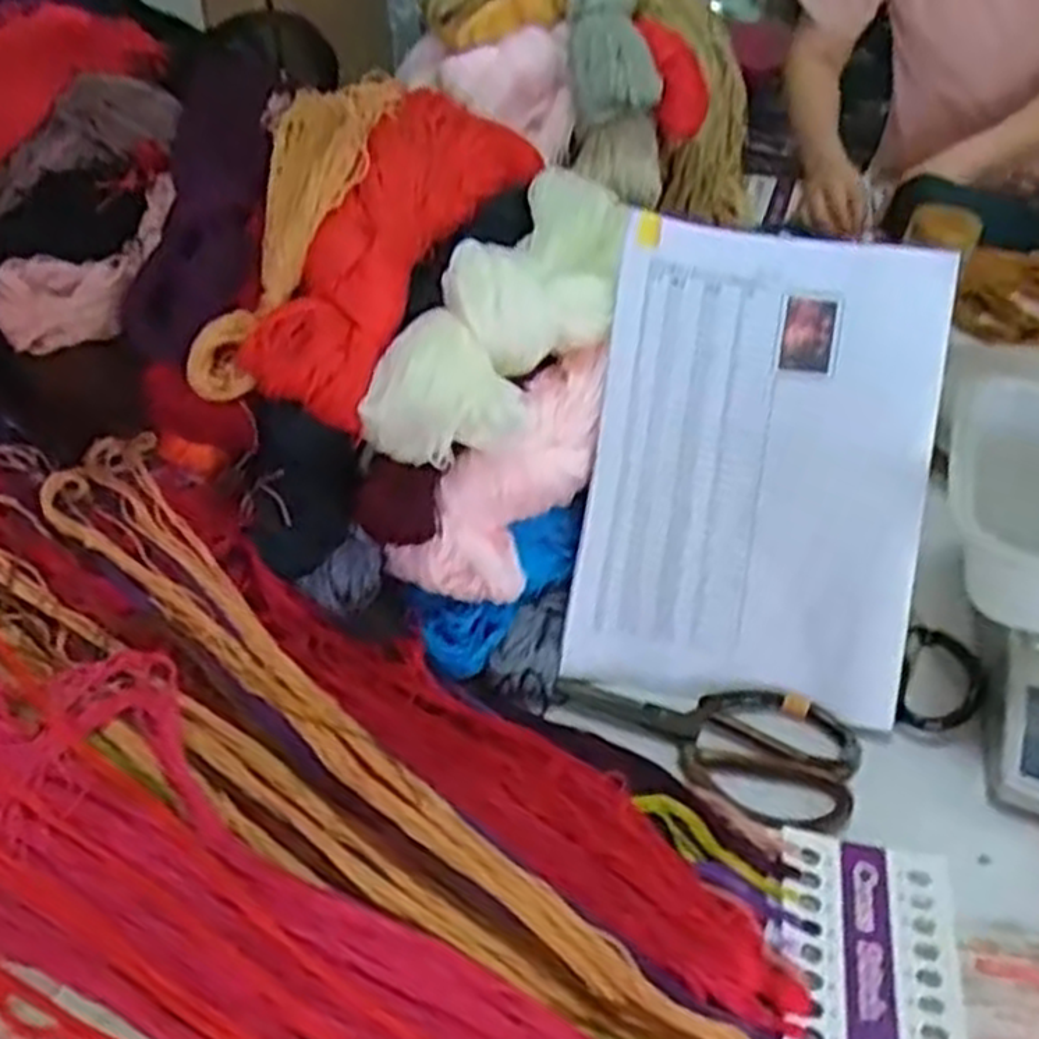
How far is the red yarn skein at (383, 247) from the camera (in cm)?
66.7
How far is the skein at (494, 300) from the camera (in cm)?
65.7
